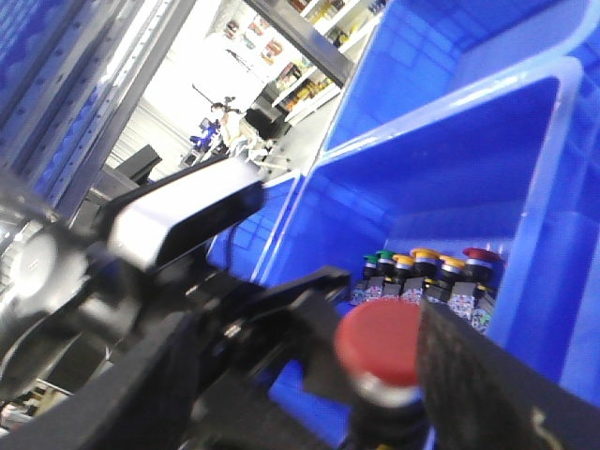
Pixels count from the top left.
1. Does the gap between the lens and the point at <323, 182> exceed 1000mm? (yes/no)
No.
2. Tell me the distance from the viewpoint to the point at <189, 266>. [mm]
237mm.
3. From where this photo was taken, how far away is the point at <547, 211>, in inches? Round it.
11in.
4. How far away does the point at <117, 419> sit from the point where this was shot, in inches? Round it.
3in.
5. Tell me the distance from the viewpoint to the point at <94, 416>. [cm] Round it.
7cm.
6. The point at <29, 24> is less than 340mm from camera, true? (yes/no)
No.
